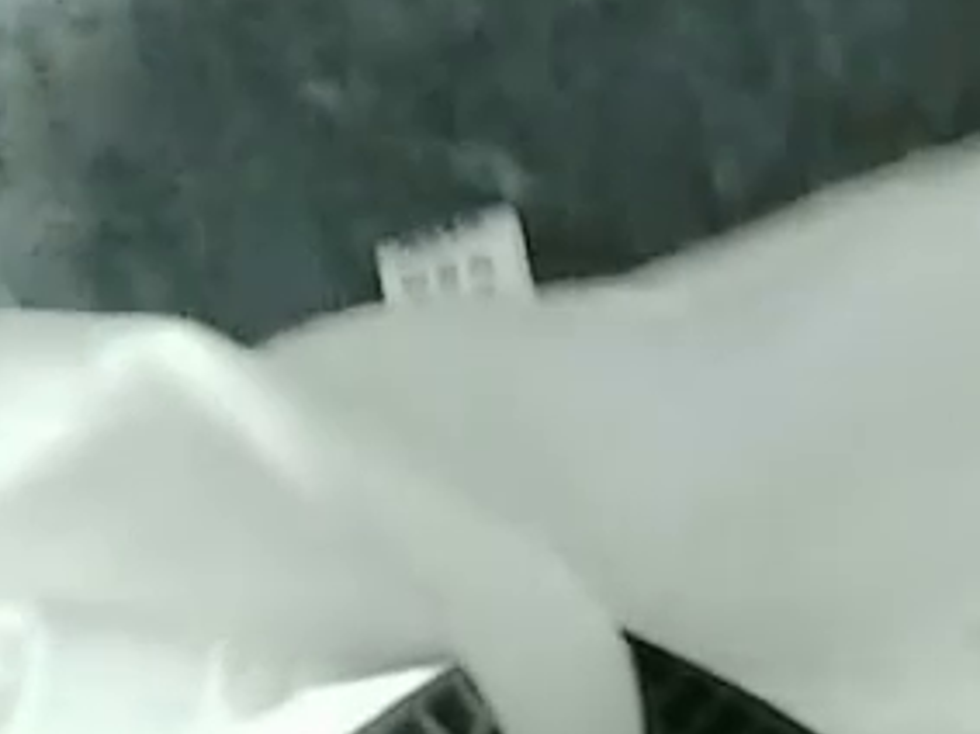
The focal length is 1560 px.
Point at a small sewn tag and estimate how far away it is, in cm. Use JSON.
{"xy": [448, 261], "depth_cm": 16.2}
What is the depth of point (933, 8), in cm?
15.4
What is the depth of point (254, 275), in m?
0.163
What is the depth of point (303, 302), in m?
0.164
